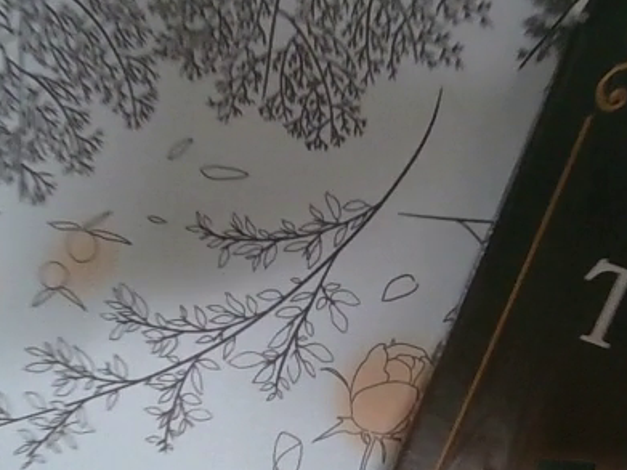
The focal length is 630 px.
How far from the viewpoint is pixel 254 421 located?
0.400 ft

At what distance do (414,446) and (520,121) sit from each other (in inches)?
2.34

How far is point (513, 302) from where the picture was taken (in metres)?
0.104

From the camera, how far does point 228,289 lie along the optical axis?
0.120m

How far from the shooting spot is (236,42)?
115 mm

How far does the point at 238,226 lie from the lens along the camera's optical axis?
11.8cm

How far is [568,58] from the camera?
10.1 centimetres

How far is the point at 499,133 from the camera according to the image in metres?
0.110

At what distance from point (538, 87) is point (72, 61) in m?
0.085

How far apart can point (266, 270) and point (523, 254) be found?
46mm

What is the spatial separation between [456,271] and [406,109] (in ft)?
0.098

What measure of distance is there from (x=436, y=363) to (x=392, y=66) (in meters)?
0.054

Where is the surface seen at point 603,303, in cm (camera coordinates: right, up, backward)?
(4.6, -1.1, -10.1)

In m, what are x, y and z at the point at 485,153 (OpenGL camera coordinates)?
(0.029, 0.014, -0.111)

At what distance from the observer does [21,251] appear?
0.412 feet

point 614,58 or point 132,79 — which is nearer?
point 614,58

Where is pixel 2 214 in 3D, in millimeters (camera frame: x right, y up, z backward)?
(-64, 4, -125)

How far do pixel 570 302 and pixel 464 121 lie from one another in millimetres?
35

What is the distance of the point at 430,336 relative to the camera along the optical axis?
11.5 cm

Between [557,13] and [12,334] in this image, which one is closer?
[557,13]
